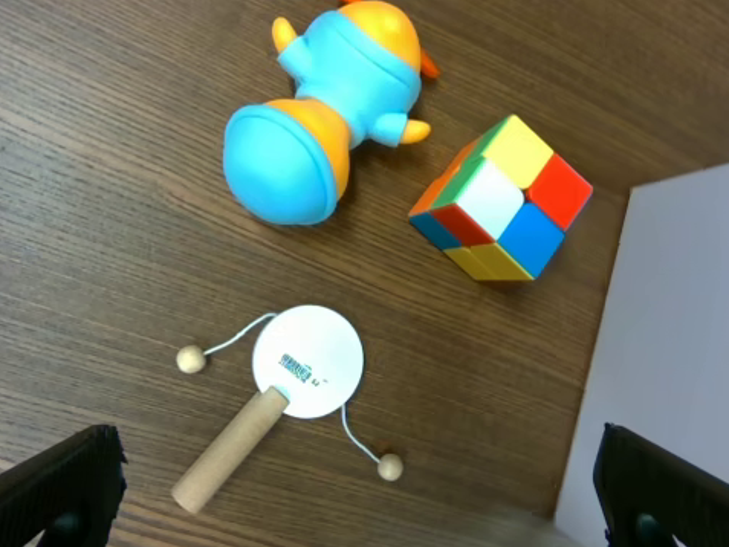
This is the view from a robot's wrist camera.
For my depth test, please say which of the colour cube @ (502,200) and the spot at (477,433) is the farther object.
the spot at (477,433)
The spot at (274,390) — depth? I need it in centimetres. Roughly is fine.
around 21 centimetres
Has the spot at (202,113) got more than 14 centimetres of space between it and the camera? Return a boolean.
true
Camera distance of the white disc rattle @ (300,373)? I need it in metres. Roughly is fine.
around 0.22 metres
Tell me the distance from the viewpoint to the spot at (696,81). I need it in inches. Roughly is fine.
around 12 inches
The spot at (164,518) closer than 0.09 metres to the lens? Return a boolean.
false
